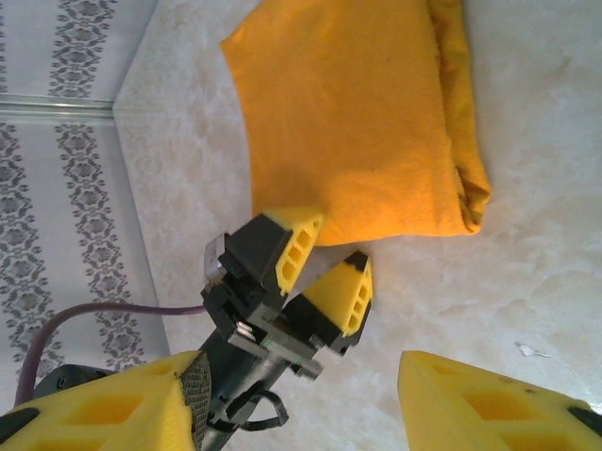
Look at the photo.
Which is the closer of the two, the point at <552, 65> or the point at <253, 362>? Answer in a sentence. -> The point at <552, 65> is nearer.
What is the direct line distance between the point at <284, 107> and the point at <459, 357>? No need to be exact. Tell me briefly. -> 23 cm
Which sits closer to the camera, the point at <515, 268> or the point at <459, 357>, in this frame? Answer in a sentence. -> The point at <515, 268> is closer to the camera.
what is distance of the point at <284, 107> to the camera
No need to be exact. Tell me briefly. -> Looks like 30 cm.
